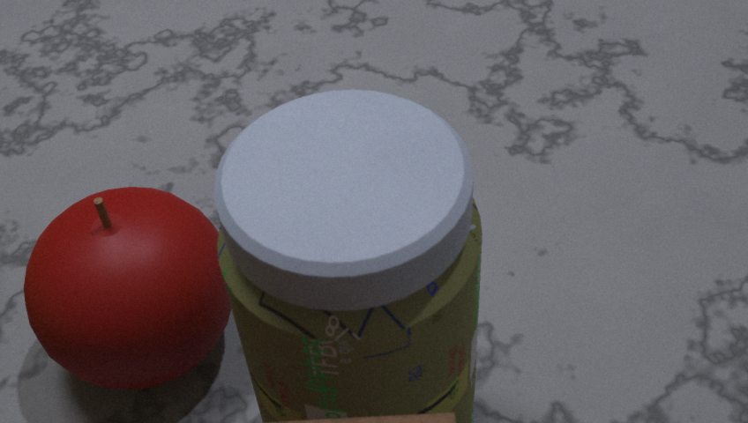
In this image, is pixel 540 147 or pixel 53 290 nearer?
pixel 53 290

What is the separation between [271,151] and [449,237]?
0.144ft

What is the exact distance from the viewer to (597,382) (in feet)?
0.952

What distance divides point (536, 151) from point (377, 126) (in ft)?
0.539

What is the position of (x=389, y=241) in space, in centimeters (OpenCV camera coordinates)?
(0.3, 0.6, 18.5)

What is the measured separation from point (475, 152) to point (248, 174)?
17.5 centimetres

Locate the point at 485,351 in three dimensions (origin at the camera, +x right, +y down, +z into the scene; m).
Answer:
(0.036, 0.044, 0.300)

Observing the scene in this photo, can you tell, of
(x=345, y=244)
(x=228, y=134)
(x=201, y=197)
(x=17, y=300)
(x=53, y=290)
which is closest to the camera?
(x=345, y=244)

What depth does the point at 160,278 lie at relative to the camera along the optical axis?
262mm

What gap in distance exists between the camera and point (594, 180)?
13.70 inches

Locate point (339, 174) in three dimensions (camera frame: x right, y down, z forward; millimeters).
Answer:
(-7, -8, 198)

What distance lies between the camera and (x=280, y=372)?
21.1cm

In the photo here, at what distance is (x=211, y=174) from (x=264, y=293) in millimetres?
169

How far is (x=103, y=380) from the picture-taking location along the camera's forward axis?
272 mm

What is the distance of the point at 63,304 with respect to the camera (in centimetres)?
26.0

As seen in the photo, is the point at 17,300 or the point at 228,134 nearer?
the point at 17,300

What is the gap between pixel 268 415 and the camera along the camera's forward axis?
238 mm

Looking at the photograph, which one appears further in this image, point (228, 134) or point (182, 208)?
point (228, 134)

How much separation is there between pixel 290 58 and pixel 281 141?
0.679 ft

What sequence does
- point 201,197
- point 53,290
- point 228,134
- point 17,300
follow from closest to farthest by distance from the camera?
point 53,290 < point 17,300 < point 201,197 < point 228,134

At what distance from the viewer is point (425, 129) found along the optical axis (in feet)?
0.676

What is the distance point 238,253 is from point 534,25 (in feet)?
0.842

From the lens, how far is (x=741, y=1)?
416mm
